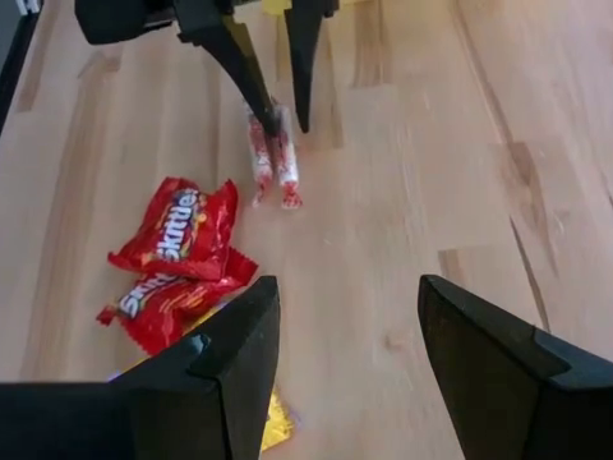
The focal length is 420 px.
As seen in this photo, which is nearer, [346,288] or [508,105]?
[346,288]

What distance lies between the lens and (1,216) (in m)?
0.305

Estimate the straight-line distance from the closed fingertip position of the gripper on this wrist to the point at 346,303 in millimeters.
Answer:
123

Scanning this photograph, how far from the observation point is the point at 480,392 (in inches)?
3.07

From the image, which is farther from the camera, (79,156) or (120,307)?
(79,156)

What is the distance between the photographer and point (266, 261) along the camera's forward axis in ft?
0.818

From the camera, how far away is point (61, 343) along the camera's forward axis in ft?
0.829

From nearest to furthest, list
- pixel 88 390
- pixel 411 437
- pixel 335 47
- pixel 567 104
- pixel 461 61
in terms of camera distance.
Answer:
pixel 88 390 < pixel 411 437 < pixel 567 104 < pixel 461 61 < pixel 335 47

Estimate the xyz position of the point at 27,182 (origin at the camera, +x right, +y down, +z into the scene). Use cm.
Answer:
(-20.7, -3.6, 31.4)

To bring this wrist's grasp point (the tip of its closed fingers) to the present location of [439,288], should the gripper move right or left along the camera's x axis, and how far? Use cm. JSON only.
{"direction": "right", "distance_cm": 1.8}

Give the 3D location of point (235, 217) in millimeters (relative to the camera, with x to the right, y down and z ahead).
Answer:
(-43, -8, 256)

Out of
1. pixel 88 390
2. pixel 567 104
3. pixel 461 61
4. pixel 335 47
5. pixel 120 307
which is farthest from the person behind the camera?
pixel 335 47

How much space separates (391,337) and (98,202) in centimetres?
21.7

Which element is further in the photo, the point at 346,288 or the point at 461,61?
the point at 461,61

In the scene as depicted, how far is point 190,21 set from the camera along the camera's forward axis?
0.722 feet

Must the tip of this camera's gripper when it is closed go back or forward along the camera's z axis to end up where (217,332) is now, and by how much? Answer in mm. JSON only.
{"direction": "back", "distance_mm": 35}

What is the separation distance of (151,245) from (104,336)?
0.203 ft

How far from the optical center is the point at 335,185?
26.2 centimetres

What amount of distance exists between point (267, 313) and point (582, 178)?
22.8cm

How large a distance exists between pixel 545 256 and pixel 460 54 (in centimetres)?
15.6

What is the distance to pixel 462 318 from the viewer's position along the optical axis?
8.4cm

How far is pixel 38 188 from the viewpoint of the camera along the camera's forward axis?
0.309 m

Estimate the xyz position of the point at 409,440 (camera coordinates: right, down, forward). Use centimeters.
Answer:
(4.9, 10.0, 19.5)

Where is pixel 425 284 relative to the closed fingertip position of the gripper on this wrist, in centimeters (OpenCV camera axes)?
(1.7, -0.4, -0.2)

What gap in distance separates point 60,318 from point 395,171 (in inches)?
8.88

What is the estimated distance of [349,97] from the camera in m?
0.290

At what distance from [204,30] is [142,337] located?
0.165 m
